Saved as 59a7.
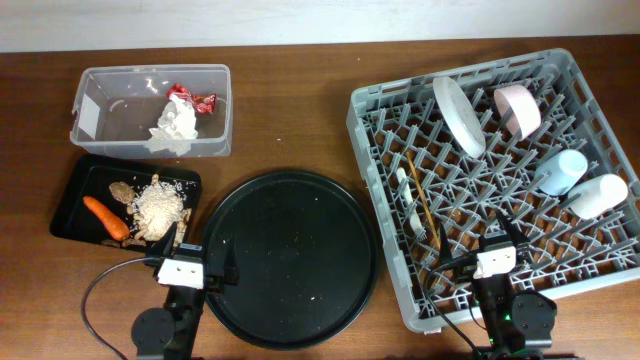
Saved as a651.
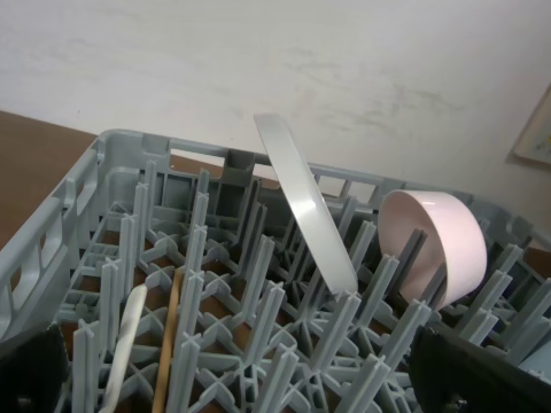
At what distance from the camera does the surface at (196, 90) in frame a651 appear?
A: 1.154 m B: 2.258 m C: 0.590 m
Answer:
C
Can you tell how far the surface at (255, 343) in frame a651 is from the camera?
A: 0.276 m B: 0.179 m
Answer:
A
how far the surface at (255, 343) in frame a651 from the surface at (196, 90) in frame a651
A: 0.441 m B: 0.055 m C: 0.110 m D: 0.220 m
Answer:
A
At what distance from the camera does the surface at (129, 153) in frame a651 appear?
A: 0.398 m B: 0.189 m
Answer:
A
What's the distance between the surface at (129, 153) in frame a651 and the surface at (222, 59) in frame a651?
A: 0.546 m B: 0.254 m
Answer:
B
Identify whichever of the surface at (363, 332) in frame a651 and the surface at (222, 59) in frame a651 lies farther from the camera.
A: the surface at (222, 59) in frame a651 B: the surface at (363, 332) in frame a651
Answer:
A
